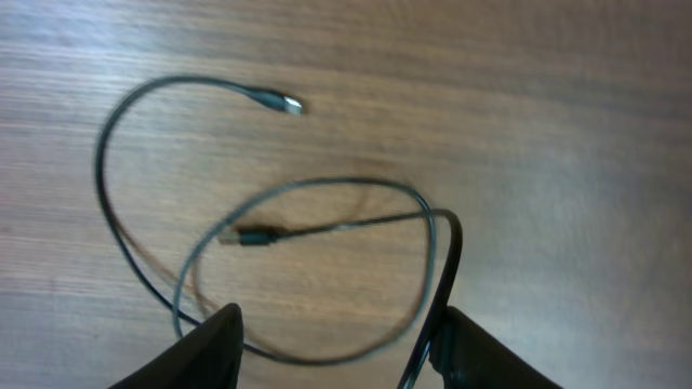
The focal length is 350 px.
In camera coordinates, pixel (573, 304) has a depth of 22.6 cm.
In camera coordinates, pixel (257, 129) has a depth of 19.4 cm.
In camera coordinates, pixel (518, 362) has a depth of 6.4 cm.
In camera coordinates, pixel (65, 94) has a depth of 18.9 cm.
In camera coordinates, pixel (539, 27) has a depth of 17.8 cm.
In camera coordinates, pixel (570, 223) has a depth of 20.9 cm.
